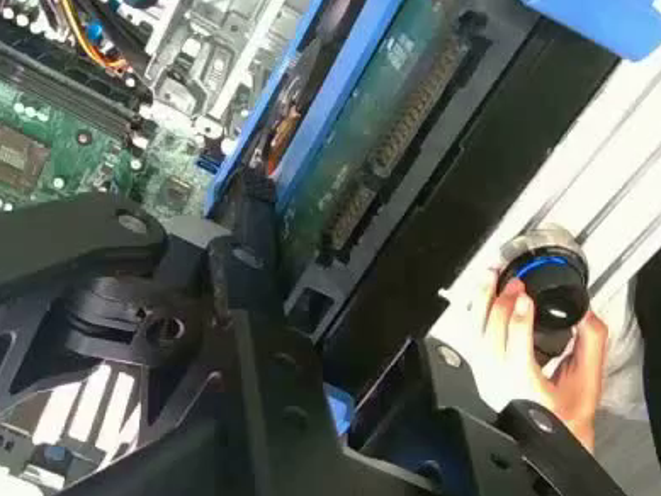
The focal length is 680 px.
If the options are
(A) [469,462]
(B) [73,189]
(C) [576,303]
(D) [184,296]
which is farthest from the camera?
(C) [576,303]

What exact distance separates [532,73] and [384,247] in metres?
0.036

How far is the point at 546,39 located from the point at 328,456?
7.0 cm

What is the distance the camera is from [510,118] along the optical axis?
0.111 metres

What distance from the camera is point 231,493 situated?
0.070m

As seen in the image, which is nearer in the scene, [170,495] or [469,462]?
[170,495]

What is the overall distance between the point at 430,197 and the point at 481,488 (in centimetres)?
5.0

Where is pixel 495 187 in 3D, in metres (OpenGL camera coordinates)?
(0.027, 0.010, -0.116)

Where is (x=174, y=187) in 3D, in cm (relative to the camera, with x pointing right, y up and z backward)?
(-11.0, 4.2, -46.8)

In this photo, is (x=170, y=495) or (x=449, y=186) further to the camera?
(x=449, y=186)

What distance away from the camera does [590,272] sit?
1.794 ft

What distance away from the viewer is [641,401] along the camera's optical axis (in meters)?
0.928

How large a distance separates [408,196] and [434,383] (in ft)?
0.104

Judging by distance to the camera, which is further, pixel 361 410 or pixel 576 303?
pixel 576 303

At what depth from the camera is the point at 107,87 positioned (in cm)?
41.5

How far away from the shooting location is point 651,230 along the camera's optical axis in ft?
1.749

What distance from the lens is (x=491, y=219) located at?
4.66 inches

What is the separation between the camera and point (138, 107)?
0.423m

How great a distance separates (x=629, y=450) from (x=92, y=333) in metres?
1.852

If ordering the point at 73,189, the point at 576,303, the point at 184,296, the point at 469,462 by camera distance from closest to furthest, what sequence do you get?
the point at 469,462, the point at 184,296, the point at 73,189, the point at 576,303

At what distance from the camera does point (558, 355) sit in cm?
52.7

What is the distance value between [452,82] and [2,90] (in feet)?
1.325

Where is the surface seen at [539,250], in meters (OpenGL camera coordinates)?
(0.152, -0.002, -0.512)
